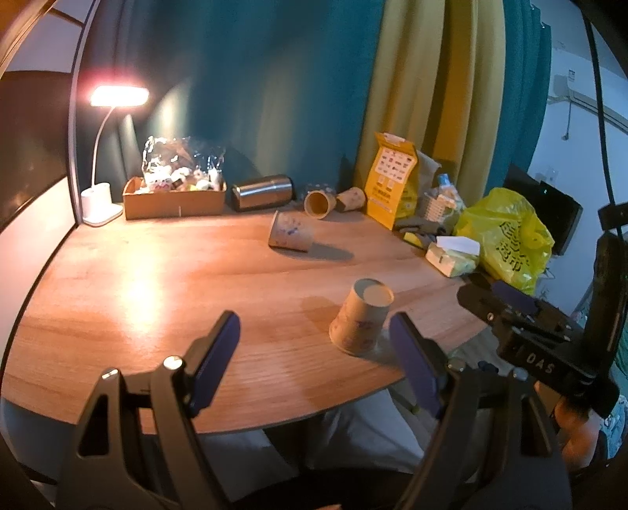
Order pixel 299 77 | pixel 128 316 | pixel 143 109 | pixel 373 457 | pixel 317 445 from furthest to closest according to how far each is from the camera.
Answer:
pixel 299 77 → pixel 143 109 → pixel 317 445 → pixel 373 457 → pixel 128 316

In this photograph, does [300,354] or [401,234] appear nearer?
[300,354]

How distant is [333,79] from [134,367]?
736mm

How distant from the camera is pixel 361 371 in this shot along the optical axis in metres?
0.26

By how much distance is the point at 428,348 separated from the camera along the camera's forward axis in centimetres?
8.3

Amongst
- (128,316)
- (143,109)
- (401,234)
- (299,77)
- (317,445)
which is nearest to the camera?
(128,316)

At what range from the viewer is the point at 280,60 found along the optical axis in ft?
1.47

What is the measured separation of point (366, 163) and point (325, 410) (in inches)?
27.11

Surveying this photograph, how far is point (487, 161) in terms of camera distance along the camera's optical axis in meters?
0.71

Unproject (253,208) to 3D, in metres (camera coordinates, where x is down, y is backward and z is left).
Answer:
(-0.114, -0.568, 0.144)

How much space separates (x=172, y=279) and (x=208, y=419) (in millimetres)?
218

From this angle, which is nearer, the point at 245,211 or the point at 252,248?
the point at 252,248

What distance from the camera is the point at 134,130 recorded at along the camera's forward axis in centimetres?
38.7

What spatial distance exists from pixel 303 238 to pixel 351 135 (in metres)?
0.43

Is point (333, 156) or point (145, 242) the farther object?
point (333, 156)

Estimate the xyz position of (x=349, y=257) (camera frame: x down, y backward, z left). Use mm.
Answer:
(6, -476, -74)

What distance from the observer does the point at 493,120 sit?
0.62 m

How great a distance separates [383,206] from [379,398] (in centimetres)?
48.1

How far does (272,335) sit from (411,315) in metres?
0.22

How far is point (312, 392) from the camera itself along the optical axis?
0.738 feet

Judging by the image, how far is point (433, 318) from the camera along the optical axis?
358mm

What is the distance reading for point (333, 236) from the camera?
1.778 feet

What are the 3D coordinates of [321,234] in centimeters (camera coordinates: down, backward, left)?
(-4.7, -54.0, -1.9)
